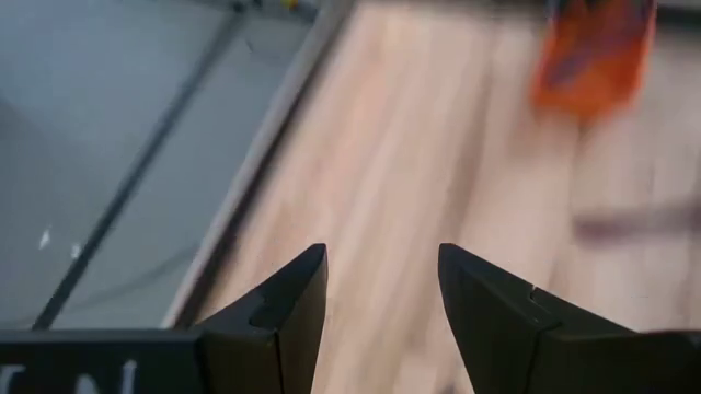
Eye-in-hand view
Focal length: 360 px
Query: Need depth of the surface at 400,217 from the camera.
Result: 46 cm
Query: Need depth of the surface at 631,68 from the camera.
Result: 44 cm
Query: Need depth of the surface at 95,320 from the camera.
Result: 134 cm
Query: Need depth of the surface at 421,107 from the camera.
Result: 52 cm
